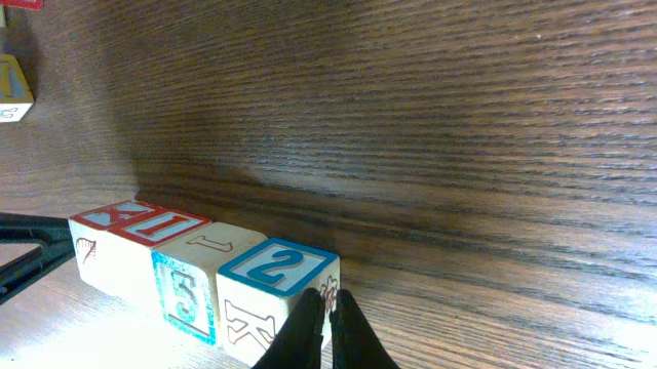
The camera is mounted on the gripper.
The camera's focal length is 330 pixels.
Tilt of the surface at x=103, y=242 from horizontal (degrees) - 1 deg
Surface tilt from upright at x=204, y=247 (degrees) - 1 deg
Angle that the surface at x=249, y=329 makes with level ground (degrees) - 1 deg
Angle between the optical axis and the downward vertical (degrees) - 33 deg
